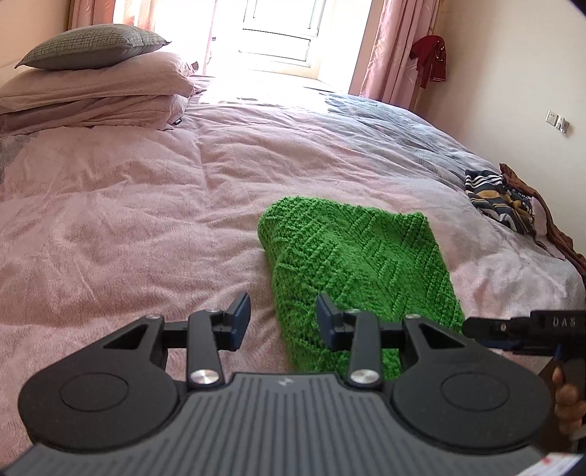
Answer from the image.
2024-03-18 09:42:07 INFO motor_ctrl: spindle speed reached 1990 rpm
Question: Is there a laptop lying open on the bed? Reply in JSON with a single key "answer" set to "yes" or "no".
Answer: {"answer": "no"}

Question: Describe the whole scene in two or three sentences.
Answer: A bed with pink bedding has a green fabric item spread out on it, with pillows at the upper left and a patterned piece of cloth near the right edge. A bright window with pink curtains is in the background. Black gripper parts fill the bottom of the view, and another dark gripper reaches in from the right.

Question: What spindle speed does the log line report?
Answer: The log line reports a spindle speed of 1990 rpm.

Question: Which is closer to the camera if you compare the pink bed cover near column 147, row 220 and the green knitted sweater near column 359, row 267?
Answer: The green knitted sweater.

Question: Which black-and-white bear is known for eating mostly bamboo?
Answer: The giant panda is known for eating mostly bamboo.

